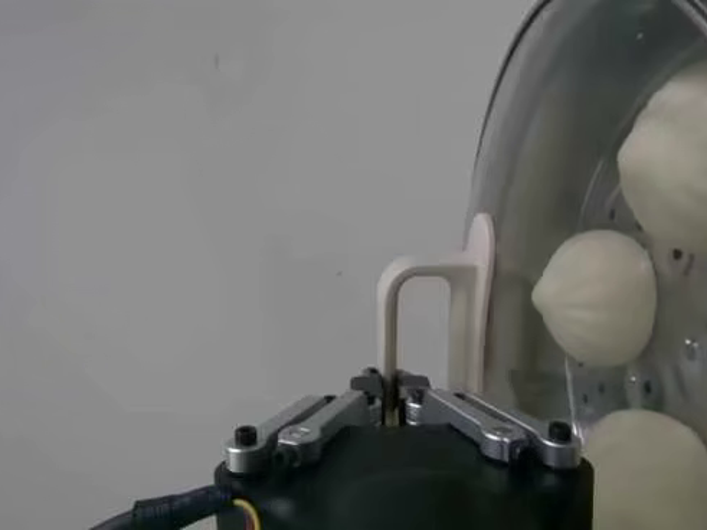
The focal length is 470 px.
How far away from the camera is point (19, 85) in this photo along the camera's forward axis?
0.49 m

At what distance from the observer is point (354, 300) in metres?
0.56

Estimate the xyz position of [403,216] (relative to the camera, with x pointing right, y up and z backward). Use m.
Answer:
(0.057, 0.054, -0.532)

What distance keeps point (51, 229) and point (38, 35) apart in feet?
0.65

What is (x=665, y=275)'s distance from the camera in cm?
23.0

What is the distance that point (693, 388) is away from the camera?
0.21 m

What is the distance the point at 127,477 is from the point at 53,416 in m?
0.12

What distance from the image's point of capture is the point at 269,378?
1.887 ft

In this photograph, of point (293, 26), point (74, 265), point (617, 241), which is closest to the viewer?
point (617, 241)

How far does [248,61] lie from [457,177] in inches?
9.89

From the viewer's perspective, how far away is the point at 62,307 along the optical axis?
0.55 m

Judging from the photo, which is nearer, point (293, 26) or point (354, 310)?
point (293, 26)

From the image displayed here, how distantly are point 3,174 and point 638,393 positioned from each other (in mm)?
616

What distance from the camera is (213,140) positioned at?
1.659ft

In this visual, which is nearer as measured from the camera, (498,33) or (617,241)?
(617,241)

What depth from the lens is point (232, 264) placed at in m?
0.54

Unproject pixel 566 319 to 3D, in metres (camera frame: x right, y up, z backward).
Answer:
(0.117, -0.030, -0.256)
